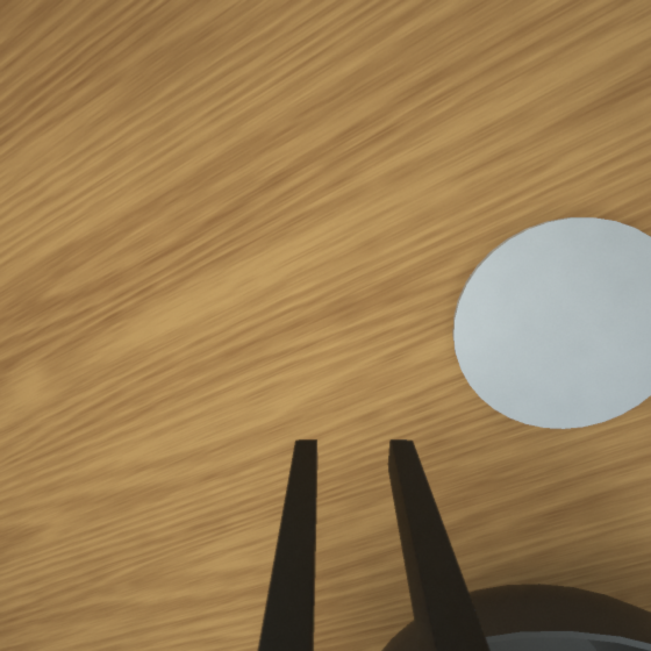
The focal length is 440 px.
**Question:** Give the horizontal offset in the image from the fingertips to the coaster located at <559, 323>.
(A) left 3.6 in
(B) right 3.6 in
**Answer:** B

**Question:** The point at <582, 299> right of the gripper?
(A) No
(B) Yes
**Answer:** B

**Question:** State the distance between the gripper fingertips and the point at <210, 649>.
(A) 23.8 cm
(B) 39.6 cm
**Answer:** A

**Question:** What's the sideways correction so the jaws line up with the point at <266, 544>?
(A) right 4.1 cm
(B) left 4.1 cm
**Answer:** B

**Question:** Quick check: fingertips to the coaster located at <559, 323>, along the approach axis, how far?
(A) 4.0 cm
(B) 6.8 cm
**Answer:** B

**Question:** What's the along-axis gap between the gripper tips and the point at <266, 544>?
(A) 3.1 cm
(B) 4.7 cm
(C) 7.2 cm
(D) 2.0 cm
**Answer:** C

